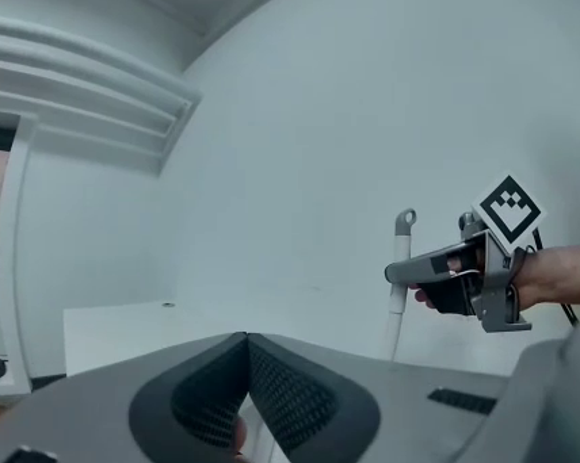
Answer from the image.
estimated depth of point (x=411, y=312):
48.3 centimetres
deeper object, point (x=271, y=286) vs point (x=157, y=90):
point (x=157, y=90)
estimated depth of point (x=157, y=133):
134.3 centimetres
measured depth of point (x=259, y=150):
80.5 centimetres
point (x=92, y=145) depth from viewpoint:
93.9 centimetres
Euclidean point (x=271, y=286)–point (x=157, y=133):
153.6 centimetres
viewer distance to point (x=71, y=252):
85.1 centimetres
